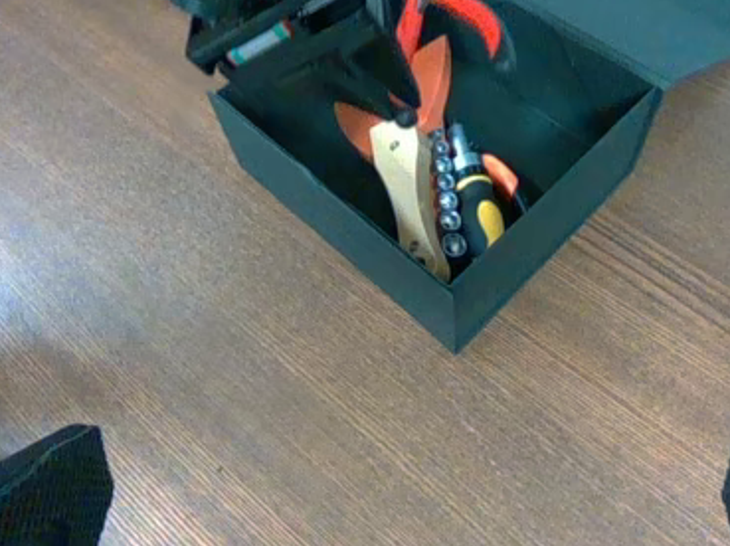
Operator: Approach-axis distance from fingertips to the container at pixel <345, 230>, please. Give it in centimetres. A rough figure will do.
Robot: 26 cm
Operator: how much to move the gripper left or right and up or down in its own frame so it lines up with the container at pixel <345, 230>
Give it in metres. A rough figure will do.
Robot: left 0.04 m; down 0.08 m
